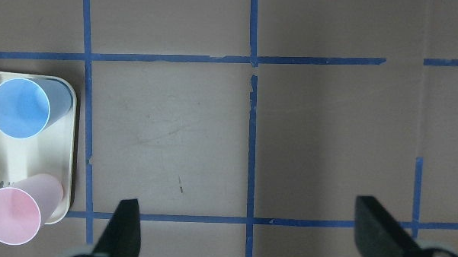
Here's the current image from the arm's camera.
if the hand moves 55 cm straight ahead, does it still fall short of the blue cup -> nope
L/R offset to the blue cup from the tips in centimeters? A rough figure will do. Leave out the unit. Count right as positive. -> -28
